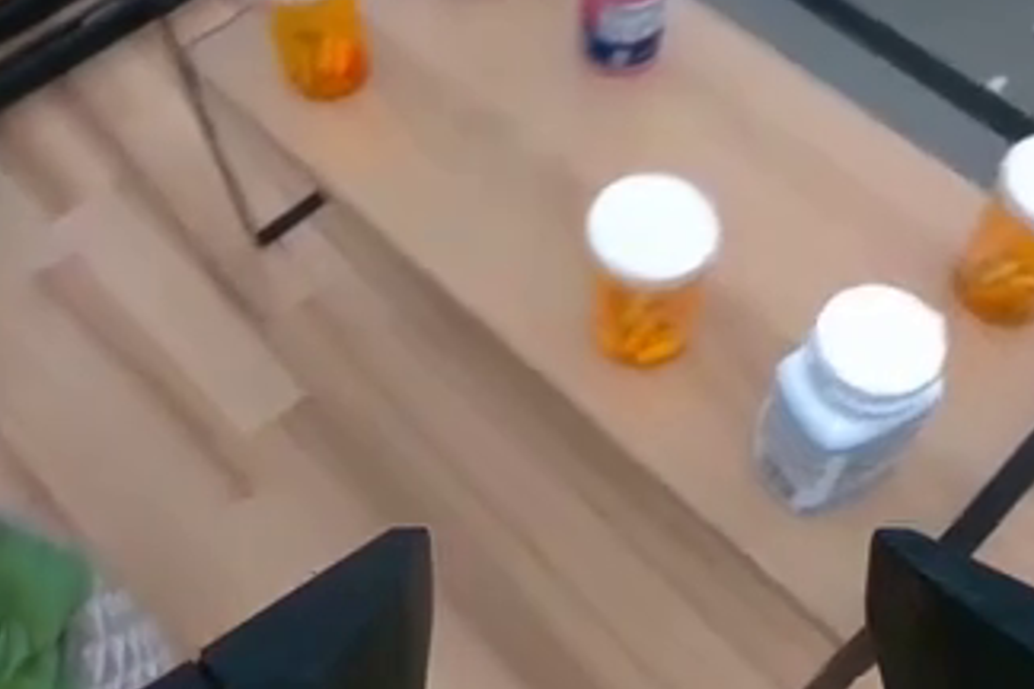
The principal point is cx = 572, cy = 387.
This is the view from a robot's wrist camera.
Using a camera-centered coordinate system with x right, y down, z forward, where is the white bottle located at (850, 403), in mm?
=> [87, 4, 314]
